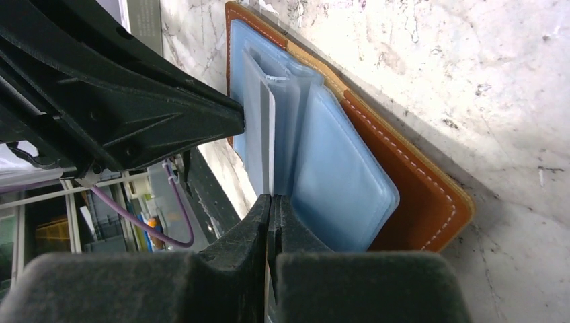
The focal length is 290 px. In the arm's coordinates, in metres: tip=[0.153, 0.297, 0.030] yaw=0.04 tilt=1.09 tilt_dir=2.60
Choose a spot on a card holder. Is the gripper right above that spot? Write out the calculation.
Card holder: at (331, 176)
Going straight down, the gripper lands at: (305, 189)
Offset right in the picture ~ 0.038 m
Offset up in the picture ~ 0.025 m
Picture right, in the arm's axes = (cos(yaw), sin(yaw)) = (cos(0.04), sin(0.04)) = (0.999, 0.040)
Picture up, in the arm's axes = (-sin(yaw), cos(yaw)) = (-0.040, 0.999)
Move = offset right * picture right + offset up * picture up = 0.038 * (0.999, 0.040) + 0.025 * (-0.040, 0.999) = (0.037, 0.026) m
Goal = tip + move = (0.153, 0.297) + (0.037, 0.026) = (0.190, 0.323) m
Length of the move = sqrt(0.037**2 + 0.026**2) = 0.045 m
Lined up (within 0.02 m)? 0.045 >= 0.02, so no
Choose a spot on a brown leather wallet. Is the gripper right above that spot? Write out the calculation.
Brown leather wallet: at (434, 212)
Going straight down, the gripper lands at: (305, 189)
Offset right in the picture ~ 0.075 m
Offset up in the picture ~ 0.024 m (as if seen from straight overhead; perspective puts the point's pixel below the landing spot)
Picture right, in the arm's axes = (cos(yaw), sin(yaw)) = (cos(0.04), sin(0.04)) = (0.999, 0.040)
Picture up, in the arm's axes = (-sin(yaw), cos(yaw)) = (-0.040, 0.999)
Move = offset right * picture right + offset up * picture up = 0.075 * (0.999, 0.040) + 0.024 * (-0.040, 0.999) = (0.074, 0.027) m
Goal = tip + move = (0.153, 0.297) + (0.074, 0.027) = (0.227, 0.324) m
Length of the move = sqrt(0.074**2 + 0.027**2) = 0.079 m
Lined up (within 0.02 m)? 0.079 >= 0.02, so no
